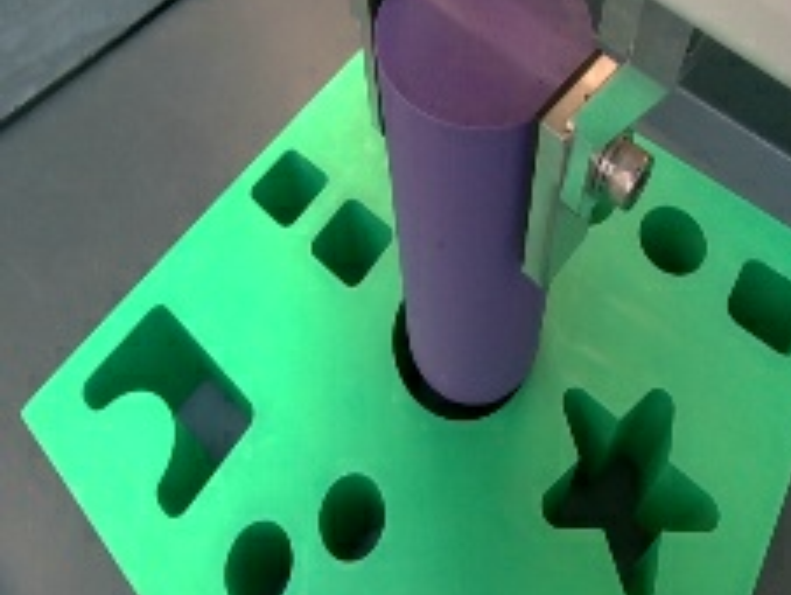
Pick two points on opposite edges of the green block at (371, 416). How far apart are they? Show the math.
Actual span: about 24.6 cm
Edge pixels: (103, 326), (766, 550)
Apparent span = sqrt((766 - 103)^2 + (550 - 326)^2) = 700 px
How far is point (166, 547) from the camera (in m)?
0.18
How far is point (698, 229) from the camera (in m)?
0.23
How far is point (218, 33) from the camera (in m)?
0.37
